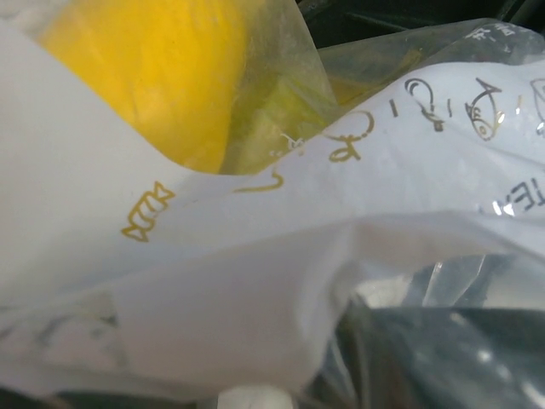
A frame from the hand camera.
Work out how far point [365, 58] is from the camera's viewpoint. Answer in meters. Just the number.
0.135
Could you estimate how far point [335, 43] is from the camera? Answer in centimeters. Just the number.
13.5
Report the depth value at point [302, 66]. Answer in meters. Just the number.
0.138
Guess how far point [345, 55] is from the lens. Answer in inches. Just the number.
5.4
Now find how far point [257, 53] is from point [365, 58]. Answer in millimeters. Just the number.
44
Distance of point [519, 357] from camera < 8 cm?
yes
